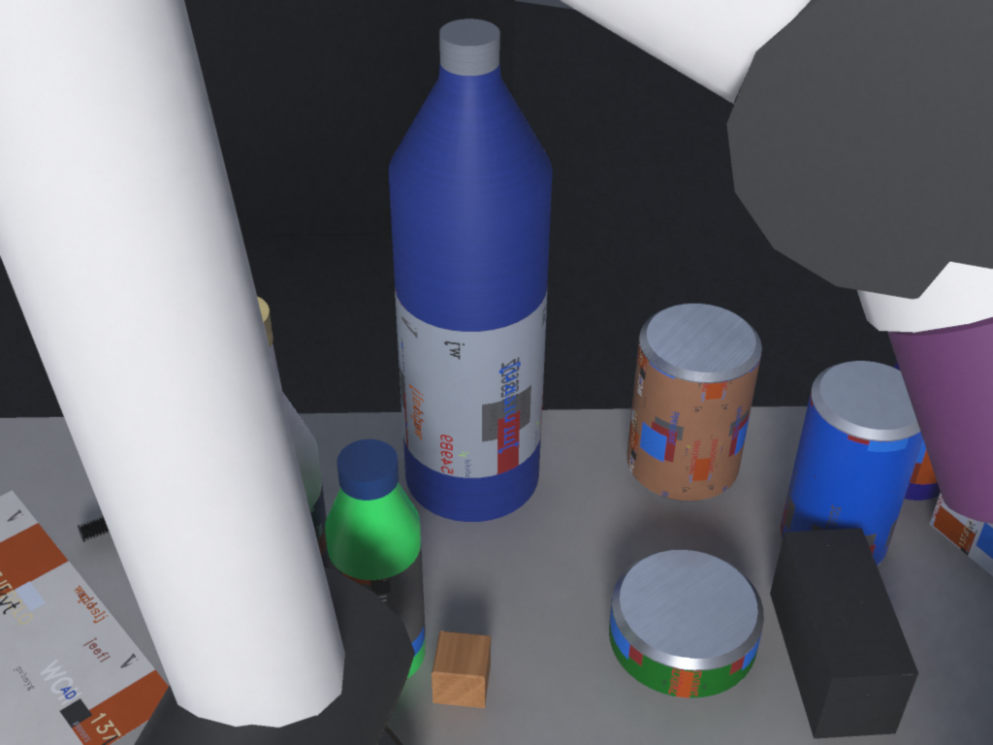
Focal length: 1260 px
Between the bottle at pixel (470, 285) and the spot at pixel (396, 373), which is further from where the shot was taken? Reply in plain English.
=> Of the pair the spot at pixel (396, 373) and the bottle at pixel (470, 285), the one farther out is the spot at pixel (396, 373).
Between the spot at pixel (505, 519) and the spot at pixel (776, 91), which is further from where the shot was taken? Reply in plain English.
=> Of the pair the spot at pixel (776, 91) and the spot at pixel (505, 519), the one farther out is the spot at pixel (505, 519).
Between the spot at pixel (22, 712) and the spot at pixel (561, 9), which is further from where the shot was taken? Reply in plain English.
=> Of the pair the spot at pixel (561, 9) and the spot at pixel (22, 712), the one farther out is the spot at pixel (561, 9).
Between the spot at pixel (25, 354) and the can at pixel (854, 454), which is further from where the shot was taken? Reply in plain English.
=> Of the pair the can at pixel (854, 454) and the spot at pixel (25, 354), the one farther out is the spot at pixel (25, 354).
